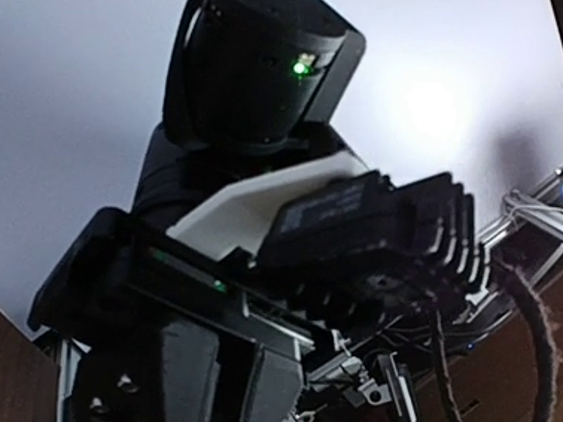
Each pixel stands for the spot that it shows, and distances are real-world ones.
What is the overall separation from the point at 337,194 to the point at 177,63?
0.106m

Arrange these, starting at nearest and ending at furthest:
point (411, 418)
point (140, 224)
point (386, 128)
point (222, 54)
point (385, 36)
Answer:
point (140, 224)
point (222, 54)
point (385, 36)
point (386, 128)
point (411, 418)

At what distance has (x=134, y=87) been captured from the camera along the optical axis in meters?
0.576

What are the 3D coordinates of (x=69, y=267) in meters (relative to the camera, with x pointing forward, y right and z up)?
(0.144, -0.065, -0.017)

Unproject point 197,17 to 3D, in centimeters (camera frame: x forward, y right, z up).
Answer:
(17.9, -3.2, 7.3)

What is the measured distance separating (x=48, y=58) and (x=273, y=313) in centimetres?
50.3

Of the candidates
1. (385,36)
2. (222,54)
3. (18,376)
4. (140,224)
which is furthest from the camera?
(385,36)

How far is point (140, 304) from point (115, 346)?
0.022m

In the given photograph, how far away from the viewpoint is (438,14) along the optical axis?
2.148 ft

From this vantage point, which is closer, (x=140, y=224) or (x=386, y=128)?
(x=140, y=224)

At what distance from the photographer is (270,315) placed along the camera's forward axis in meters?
0.164

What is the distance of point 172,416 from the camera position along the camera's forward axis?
0.119 metres

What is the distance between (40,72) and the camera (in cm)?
53.3

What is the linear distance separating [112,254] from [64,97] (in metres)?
0.488

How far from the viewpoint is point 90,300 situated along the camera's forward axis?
0.442 ft

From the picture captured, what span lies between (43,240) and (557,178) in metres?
0.843

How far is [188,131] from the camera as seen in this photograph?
0.195 metres

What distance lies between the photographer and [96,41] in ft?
1.774

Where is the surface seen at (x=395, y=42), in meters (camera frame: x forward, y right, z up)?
(0.652, 0.155, 0.232)

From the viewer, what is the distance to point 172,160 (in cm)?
20.9

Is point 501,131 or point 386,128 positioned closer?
point 386,128

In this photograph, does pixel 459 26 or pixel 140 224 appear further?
pixel 459 26
